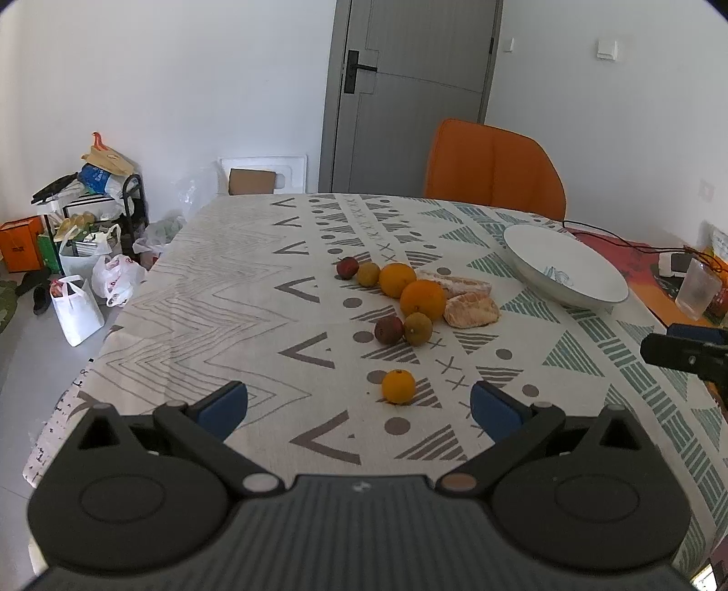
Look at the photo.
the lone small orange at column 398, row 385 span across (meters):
0.025
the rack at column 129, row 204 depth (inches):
54.6
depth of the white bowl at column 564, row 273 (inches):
17.5
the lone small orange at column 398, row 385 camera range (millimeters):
236
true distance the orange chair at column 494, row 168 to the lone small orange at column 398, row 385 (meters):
0.860
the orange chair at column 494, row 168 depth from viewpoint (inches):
34.4
